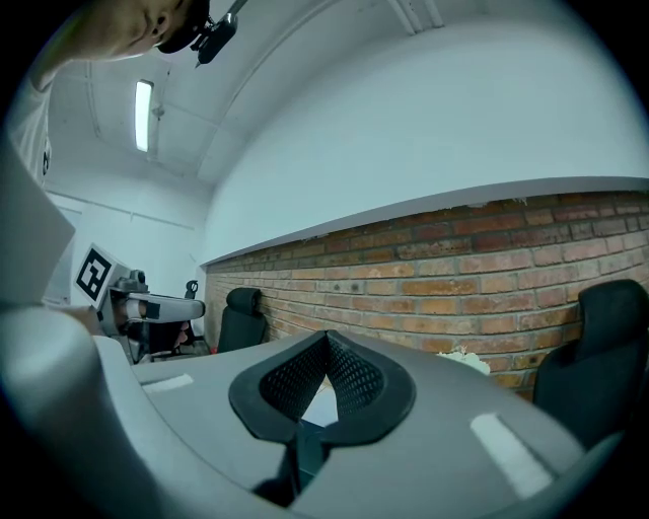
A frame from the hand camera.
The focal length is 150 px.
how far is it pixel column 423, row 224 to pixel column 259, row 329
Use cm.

95.5 centimeters

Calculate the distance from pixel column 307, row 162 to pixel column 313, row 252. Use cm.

44.4 centimeters

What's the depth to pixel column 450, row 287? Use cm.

36.7 centimeters

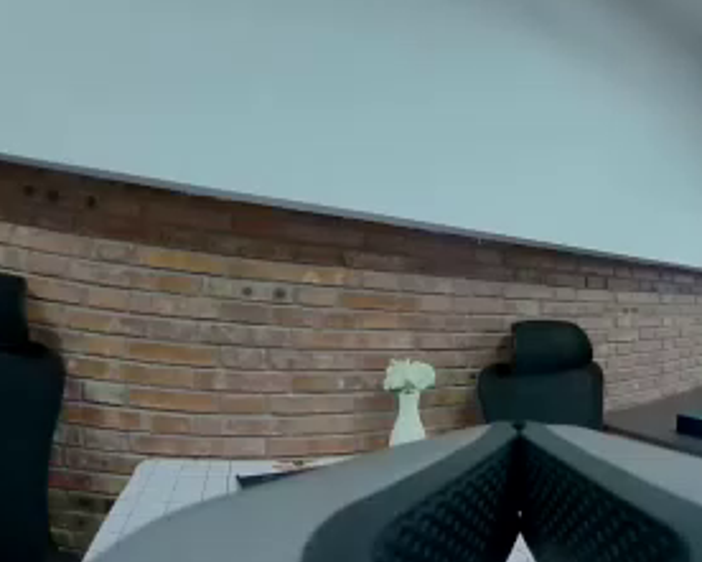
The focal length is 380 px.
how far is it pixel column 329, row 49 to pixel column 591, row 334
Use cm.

138.6 centimeters

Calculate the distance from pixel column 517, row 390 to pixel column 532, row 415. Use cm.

10.1 centimeters

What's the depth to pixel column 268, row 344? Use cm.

109.8 centimeters

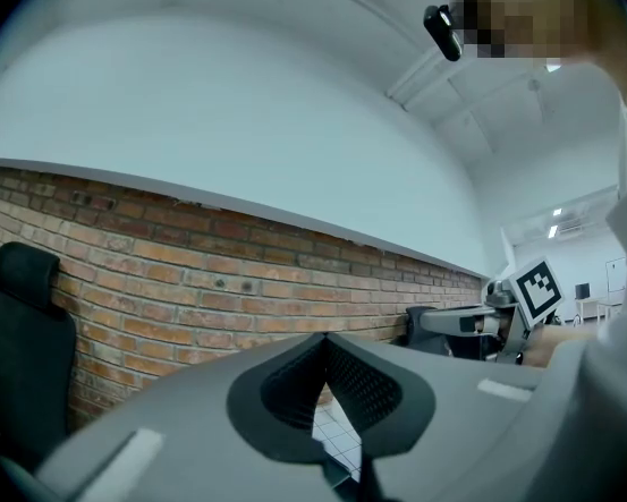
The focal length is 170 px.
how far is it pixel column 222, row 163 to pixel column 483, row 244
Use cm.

250.4 centimeters

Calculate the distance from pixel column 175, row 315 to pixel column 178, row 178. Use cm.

38.8 centimeters

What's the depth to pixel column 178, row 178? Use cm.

37.0 centimeters

